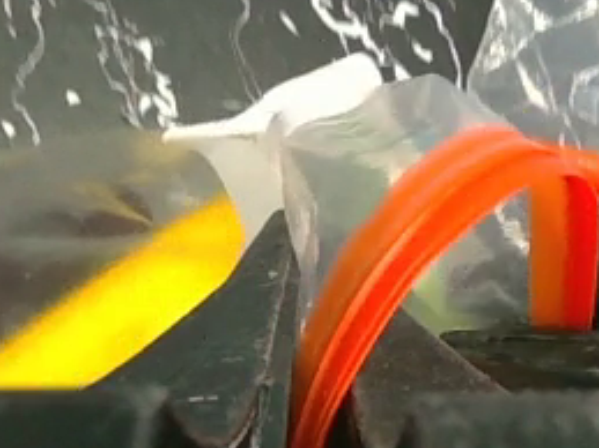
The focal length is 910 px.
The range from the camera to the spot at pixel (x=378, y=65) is 40.4 cm.
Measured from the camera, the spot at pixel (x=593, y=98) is 42.8 cm away.
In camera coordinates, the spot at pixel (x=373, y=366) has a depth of 8.7 cm.
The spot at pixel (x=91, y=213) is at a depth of 33.6 cm.
